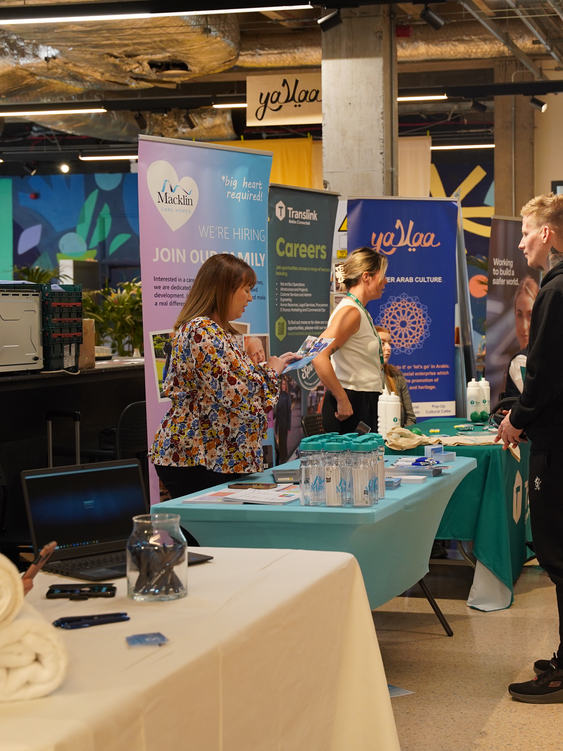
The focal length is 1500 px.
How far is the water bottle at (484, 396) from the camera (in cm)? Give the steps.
Edge pixels: (483, 377), (486, 416)
True size ≈ 24.0 cm
Apparent size = √((486 − 483)² + (416 − 377)²) = 39 px
Depth = focal length × true size ÷ apparent size = 1500 × 24.0 ÷ 39 = 923.1 cm
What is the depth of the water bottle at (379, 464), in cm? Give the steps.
Edge pixels: (379, 434), (379, 499)
True size ≈ 21.8 cm
Apparent size = 499 − 434 = 65 px
Depth = focal length × true size ÷ apparent size = 1500 × 21.8 ÷ 65 = 503.1 cm
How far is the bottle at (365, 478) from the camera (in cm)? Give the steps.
Edge pixels: (363, 442), (365, 506)
True size ≈ 21.8 cm
Apparent size = √((365 − 363)² + (506 − 442)²) = 64 px
Depth = focal length × true size ÷ apparent size = 1500 × 21.8 ÷ 64 = 510.9 cm
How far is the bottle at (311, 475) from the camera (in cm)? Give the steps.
Edge pixels: (312, 438), (313, 505)
True size ≈ 23.0 cm
Apparent size = √((313 − 312)² + (505 − 438)²) = 67 px
Depth = focal length × true size ÷ apparent size = 1500 × 23.0 ÷ 67 = 514.9 cm
